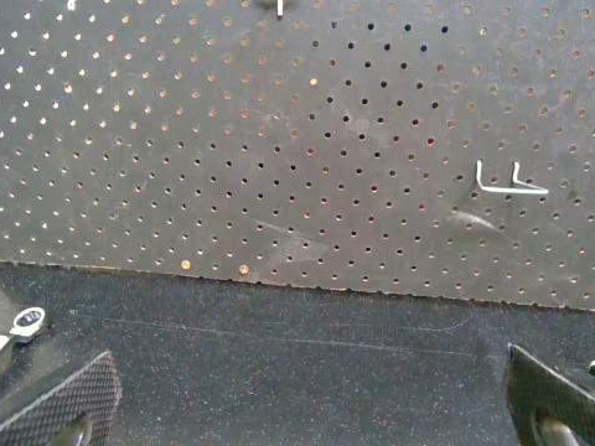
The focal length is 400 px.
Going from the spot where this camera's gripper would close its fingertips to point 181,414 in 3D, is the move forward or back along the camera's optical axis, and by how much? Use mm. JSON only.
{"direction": "forward", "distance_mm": 151}

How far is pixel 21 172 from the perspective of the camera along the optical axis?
0.35 meters

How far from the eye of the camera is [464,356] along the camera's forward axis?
0.29m

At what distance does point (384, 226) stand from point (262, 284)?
0.393ft

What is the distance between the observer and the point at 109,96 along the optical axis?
31.9cm

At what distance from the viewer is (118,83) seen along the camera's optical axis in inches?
12.41

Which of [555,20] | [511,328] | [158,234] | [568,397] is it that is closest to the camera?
[568,397]

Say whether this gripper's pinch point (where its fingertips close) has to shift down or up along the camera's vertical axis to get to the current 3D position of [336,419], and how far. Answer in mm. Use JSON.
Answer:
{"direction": "down", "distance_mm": 85}

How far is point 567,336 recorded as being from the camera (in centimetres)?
31.1

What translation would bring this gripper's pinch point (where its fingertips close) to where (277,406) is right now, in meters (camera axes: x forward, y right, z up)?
(0.157, -0.014, -0.080)

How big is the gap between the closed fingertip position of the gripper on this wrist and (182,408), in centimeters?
18.9

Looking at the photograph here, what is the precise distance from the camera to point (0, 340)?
0.28m

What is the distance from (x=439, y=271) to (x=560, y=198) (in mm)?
108

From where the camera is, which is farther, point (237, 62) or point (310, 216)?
point (310, 216)

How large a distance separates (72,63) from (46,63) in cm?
2.2

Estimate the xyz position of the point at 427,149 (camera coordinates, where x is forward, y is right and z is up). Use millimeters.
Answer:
(307, 100, 57)

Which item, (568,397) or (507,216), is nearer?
(568,397)

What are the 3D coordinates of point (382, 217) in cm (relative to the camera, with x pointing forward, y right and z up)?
(32.8, 7.0, 0.5)

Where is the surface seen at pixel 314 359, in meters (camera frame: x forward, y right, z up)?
(0.287, 0.012, -0.098)

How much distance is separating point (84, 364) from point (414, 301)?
0.975ft

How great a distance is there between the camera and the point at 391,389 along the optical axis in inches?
10.46

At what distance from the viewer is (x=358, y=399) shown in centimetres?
25.9

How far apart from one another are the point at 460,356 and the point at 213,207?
225 mm

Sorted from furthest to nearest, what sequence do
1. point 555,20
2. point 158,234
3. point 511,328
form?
point 158,234, point 511,328, point 555,20

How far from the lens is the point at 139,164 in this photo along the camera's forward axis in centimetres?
33.4

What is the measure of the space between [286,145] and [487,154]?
0.505 feet

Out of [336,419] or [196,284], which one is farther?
[196,284]
